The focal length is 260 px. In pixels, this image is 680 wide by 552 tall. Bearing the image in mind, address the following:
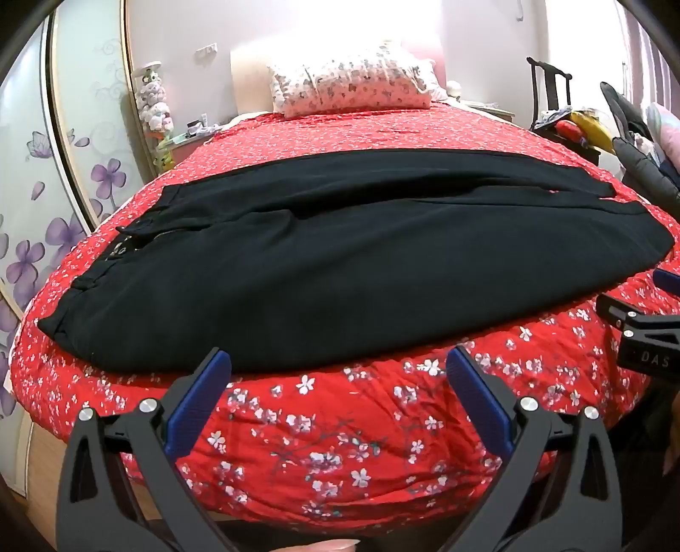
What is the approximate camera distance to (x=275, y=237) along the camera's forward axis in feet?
0.712

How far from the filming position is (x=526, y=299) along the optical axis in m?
0.136

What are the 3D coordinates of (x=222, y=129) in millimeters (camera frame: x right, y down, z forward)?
(-655, -831, 1186)

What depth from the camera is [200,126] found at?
4.505 feet

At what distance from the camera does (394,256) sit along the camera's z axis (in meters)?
0.167

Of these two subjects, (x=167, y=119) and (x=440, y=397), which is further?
(x=167, y=119)

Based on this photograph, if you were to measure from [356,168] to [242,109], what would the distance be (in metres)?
1.647

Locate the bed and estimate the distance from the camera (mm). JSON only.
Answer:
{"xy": [340, 446], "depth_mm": 100}

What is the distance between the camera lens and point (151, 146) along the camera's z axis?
1.418 m

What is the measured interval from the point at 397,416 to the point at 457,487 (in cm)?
4.7

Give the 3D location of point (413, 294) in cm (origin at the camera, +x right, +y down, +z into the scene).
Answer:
(4.3, 1.0, 14.5)

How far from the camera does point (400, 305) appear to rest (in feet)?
0.464

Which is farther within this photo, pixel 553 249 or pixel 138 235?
pixel 138 235

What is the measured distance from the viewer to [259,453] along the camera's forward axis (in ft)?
0.315

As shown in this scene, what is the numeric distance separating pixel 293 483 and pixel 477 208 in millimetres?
263

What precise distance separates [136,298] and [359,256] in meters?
0.175

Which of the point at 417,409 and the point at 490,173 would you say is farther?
the point at 490,173

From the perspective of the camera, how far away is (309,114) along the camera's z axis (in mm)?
999
